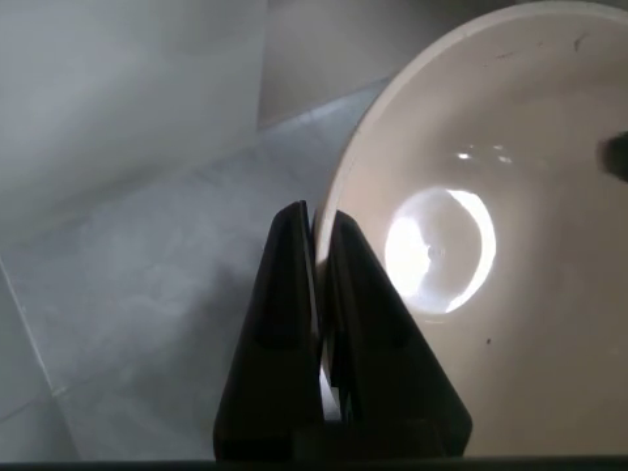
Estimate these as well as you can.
- the bowl at (x=440, y=249) depth (from camera): 17.5 centimeters.
- deeper of the surface at (x=470, y=75) and the surface at (x=164, y=432): The surface at (x=164, y=432).
- camera-to-surface at (x=497, y=284) distance: 17.8 centimeters.
